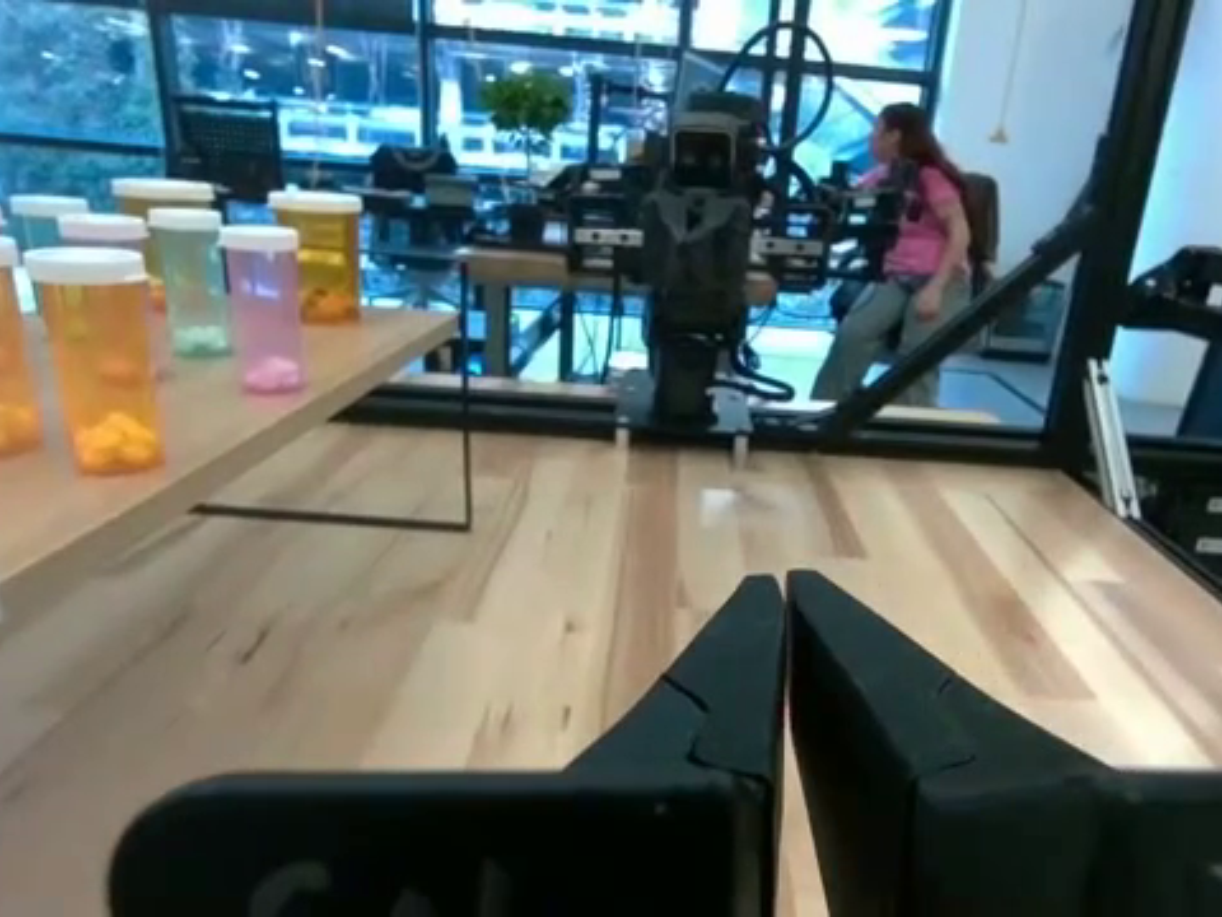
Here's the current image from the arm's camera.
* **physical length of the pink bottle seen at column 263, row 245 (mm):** 62
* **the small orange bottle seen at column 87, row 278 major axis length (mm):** 63
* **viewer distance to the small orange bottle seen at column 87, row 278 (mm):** 221
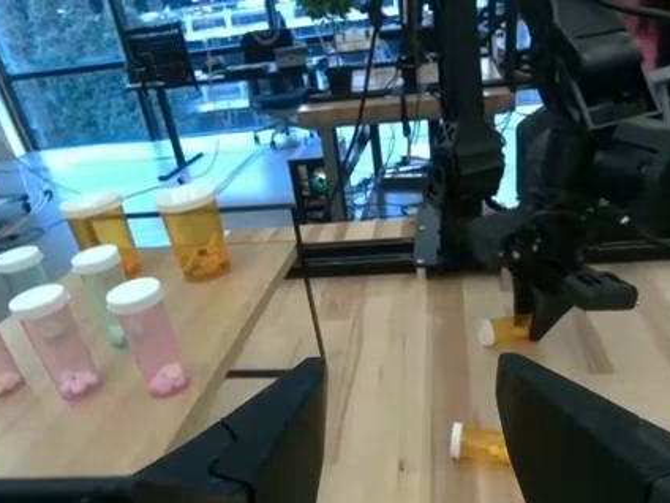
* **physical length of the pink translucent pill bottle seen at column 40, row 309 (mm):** 64
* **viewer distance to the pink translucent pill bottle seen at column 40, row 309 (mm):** 255
